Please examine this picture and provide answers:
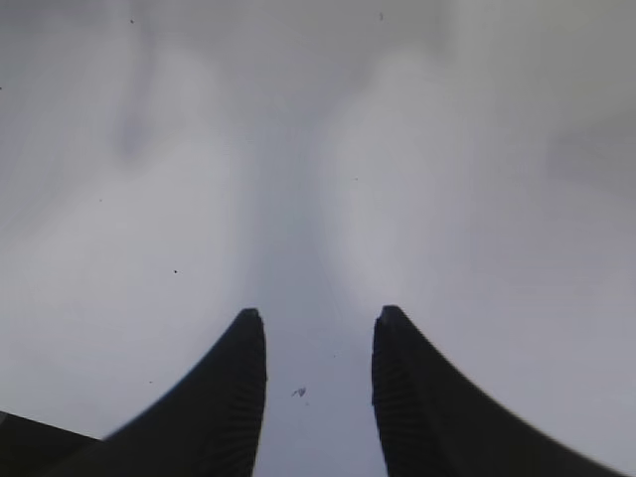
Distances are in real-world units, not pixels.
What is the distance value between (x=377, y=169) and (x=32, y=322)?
22.9cm

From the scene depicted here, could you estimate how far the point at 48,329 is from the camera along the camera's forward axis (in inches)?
11.88

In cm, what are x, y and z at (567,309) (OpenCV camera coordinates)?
(14.5, 5.2, 28.8)

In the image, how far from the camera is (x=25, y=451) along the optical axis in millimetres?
321

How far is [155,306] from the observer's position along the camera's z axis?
0.297 m

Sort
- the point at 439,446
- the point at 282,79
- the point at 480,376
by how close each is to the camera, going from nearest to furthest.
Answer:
the point at 439,446 < the point at 282,79 < the point at 480,376

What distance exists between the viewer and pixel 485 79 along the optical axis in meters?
0.265

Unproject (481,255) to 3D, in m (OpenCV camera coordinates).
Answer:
(0.094, 0.021, 0.284)

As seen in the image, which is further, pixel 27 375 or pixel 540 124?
pixel 27 375

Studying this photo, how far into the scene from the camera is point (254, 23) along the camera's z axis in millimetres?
263

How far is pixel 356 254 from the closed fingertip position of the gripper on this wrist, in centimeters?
16.7

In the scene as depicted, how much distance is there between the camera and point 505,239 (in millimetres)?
281

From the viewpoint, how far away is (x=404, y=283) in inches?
11.36

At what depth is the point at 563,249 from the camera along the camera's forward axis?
0.281 metres

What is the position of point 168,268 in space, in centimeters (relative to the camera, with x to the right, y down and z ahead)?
(-9.0, 2.9, 29.1)

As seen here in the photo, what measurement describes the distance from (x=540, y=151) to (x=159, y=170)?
0.701 feet

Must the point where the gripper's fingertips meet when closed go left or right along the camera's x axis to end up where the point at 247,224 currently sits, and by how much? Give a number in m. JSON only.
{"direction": "left", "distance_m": 0.041}

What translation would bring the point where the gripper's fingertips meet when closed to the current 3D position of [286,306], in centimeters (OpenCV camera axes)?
(-1.9, 2.7, 17.3)

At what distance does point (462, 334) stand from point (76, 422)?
250mm

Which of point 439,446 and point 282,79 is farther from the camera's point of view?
point 282,79

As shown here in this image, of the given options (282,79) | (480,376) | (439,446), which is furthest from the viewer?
(480,376)

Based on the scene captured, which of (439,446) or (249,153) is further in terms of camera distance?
(249,153)

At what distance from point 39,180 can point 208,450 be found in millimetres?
268

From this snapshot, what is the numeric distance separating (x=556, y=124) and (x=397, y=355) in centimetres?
22.4

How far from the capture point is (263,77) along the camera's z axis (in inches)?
10.54

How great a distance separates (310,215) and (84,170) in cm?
13.1

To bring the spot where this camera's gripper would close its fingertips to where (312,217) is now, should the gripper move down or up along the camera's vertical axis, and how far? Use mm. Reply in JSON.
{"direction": "up", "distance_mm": 27}
